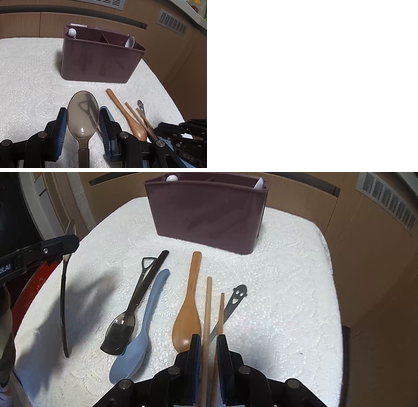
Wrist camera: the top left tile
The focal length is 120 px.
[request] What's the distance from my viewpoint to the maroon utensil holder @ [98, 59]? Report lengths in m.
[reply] 0.251 meters, roughly.
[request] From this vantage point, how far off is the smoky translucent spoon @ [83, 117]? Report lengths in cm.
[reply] I'd say 12.1 centimeters.
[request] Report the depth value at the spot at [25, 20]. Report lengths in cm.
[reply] Roughly 31.3 centimeters.
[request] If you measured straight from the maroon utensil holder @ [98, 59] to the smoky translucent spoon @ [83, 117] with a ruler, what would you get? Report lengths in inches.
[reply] roughly 6.1 inches
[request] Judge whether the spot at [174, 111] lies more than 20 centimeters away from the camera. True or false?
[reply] True.
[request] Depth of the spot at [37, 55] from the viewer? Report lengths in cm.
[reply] About 29.9 centimeters.
